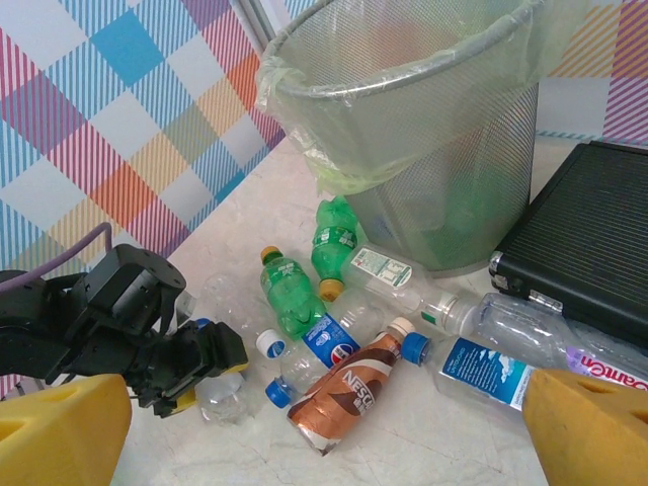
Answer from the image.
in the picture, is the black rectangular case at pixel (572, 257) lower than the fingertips no
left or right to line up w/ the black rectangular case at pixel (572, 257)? right
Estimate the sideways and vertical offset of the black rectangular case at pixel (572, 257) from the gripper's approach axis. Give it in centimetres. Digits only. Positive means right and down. (23.9, 10.5)
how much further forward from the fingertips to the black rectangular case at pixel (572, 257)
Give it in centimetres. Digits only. 26.6
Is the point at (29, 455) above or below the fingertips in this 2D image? below
